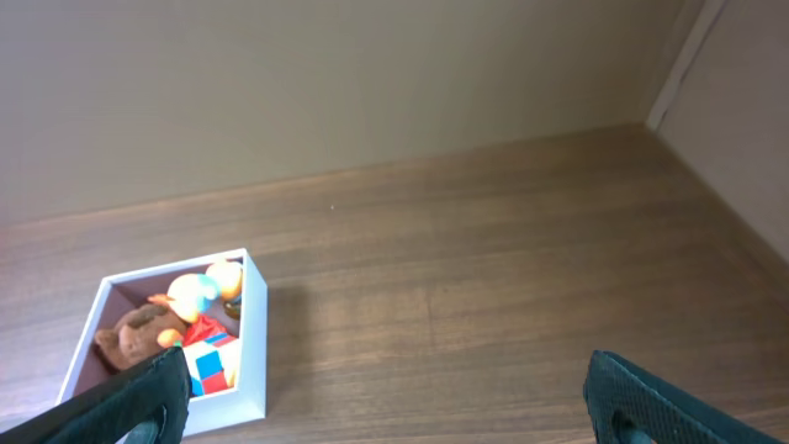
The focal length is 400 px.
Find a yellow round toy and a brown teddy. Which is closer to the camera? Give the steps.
Yellow round toy: at (226, 271), depth ≈ 51.0 cm
Brown teddy: at (127, 343), depth ≈ 44.4 cm
Comparison: 44.4 < 51.0
Closer: brown teddy
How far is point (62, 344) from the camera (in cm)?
56.0
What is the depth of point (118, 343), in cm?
45.5
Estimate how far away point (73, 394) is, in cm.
42.1
